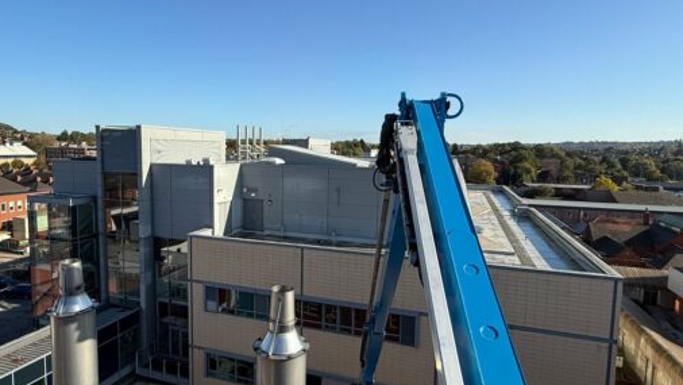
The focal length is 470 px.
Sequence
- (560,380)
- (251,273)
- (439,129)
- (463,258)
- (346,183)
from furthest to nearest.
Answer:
(346,183) > (251,273) > (560,380) > (439,129) > (463,258)

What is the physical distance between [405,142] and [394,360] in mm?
11411

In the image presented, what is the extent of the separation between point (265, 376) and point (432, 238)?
101 inches

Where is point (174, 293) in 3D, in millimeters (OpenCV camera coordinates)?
(-7891, 4773, 21807)

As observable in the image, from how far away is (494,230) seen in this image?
905 inches

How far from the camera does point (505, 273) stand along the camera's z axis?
1531 centimetres

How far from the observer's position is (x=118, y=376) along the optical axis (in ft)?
68.3

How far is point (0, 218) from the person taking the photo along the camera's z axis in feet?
167

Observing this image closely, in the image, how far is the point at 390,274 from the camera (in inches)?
383

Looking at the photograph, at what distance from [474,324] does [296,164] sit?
20.3 m

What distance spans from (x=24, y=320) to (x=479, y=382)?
3361 cm

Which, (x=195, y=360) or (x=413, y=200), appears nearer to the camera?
(x=413, y=200)

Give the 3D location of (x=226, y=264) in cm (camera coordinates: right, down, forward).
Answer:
(-474, 292, 1897)

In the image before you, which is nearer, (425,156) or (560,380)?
(425,156)

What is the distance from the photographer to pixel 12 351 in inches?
679

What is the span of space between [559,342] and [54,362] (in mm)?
14160

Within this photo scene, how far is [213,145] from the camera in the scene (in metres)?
26.5

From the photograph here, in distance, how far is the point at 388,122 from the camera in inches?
360

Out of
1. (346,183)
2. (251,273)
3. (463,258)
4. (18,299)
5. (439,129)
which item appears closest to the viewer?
(463,258)

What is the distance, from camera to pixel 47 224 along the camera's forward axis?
70.5ft

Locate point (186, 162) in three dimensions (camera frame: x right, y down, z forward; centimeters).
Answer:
(-767, -146, 2280)

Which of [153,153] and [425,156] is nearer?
[425,156]

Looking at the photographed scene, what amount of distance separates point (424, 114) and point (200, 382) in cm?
1673
